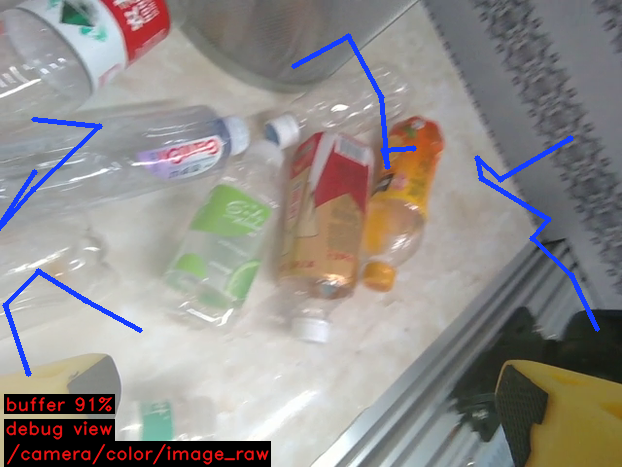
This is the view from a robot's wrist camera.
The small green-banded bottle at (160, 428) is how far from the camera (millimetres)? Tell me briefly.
Looks like 222 mm.

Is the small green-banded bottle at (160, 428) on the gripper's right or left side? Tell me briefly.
Pretty sure it's left.

